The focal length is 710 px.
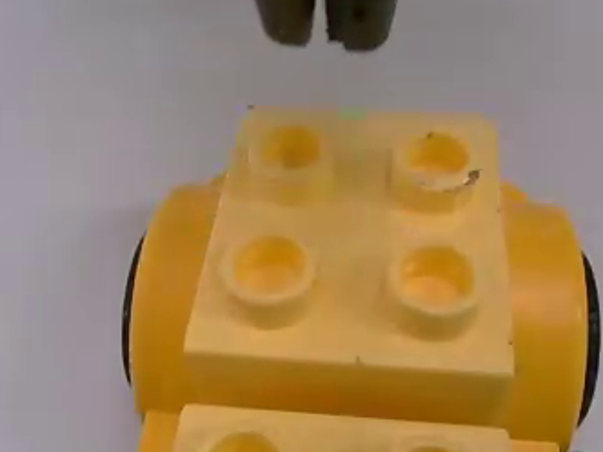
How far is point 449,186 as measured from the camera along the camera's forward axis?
0.254ft

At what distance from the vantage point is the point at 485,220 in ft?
0.257

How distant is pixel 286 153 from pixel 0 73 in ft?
0.321

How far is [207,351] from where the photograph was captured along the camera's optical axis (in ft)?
0.232

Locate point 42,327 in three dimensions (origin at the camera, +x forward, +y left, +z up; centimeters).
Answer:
(11.8, 4.3, -1.7)

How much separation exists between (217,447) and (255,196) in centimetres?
2.8

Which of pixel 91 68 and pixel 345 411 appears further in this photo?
pixel 91 68

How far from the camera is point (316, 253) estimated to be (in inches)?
2.98

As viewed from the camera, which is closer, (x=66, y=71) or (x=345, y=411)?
(x=345, y=411)

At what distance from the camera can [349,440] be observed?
0.067m

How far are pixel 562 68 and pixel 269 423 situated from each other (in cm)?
11.3

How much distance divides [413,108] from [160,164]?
52 millimetres

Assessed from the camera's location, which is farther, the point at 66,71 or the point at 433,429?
the point at 66,71

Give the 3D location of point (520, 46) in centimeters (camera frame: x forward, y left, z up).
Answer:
(15.3, -4.8, 3.9)

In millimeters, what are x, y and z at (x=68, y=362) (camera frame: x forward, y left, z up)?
(115, 37, -22)

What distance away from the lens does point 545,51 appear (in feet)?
0.499

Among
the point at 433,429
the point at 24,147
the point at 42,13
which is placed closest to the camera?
the point at 433,429

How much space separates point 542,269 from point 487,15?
93 millimetres

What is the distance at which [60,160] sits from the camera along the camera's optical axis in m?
0.140

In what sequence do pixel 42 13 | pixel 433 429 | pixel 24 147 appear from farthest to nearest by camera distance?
pixel 42 13 > pixel 24 147 > pixel 433 429

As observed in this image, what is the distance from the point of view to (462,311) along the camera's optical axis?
6.9cm

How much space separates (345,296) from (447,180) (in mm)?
18

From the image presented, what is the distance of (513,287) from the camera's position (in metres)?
0.083
